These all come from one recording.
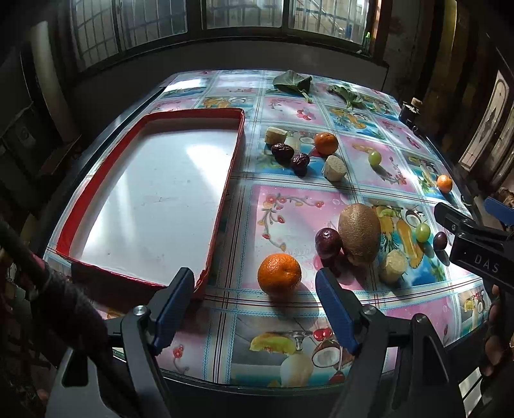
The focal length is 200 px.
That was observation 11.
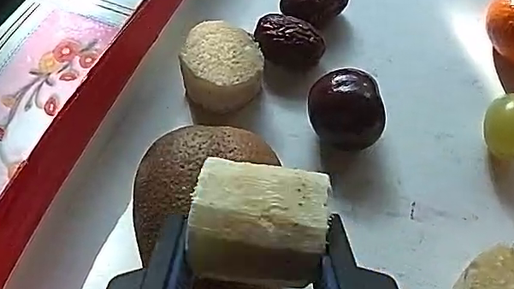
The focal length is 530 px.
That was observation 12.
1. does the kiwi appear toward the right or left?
Left
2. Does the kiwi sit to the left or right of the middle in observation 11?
Right
